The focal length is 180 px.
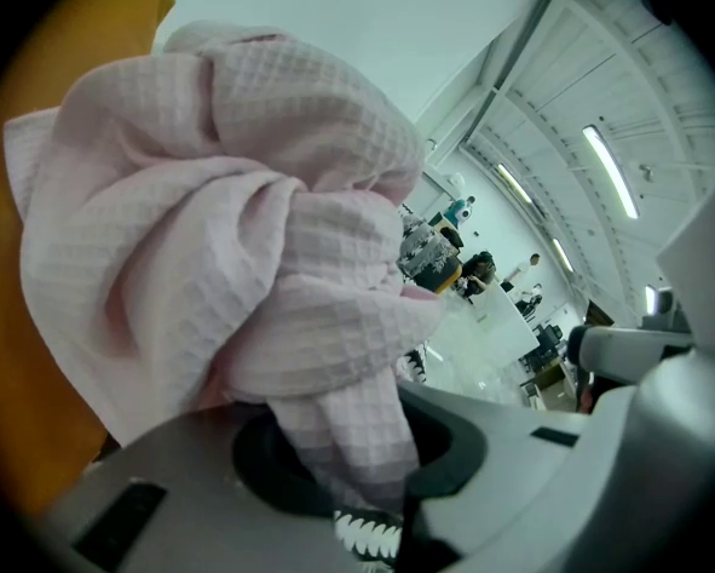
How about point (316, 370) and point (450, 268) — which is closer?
point (316, 370)

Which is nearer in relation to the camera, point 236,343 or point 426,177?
point 236,343

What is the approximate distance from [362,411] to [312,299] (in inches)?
1.84

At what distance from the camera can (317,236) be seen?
7.5 centimetres

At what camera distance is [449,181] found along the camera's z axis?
0.78 metres

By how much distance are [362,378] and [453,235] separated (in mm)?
2568

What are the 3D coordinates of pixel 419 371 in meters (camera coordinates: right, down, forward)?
(0.122, 0.168, 0.330)

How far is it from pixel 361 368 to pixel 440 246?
1.976 ft

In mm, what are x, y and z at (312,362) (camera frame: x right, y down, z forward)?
(-17, 28, 64)

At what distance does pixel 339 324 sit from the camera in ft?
0.23

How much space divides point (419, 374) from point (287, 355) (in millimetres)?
334

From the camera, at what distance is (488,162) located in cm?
308.5

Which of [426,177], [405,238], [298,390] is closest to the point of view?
[298,390]

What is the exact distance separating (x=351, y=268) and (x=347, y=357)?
1.58 inches

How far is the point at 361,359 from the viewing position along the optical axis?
0.07 meters

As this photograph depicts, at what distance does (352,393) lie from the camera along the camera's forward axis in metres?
0.07

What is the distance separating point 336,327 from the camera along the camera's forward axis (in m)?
0.07

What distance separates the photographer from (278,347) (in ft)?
0.22

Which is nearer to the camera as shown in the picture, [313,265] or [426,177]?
[313,265]

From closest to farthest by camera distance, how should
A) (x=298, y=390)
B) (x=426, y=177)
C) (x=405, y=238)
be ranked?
(x=298, y=390) < (x=405, y=238) < (x=426, y=177)

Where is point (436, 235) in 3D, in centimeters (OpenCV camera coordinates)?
(26.7, -17.5, 58.3)

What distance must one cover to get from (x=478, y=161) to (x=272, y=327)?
4.92 metres

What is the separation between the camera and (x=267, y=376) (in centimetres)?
6.3
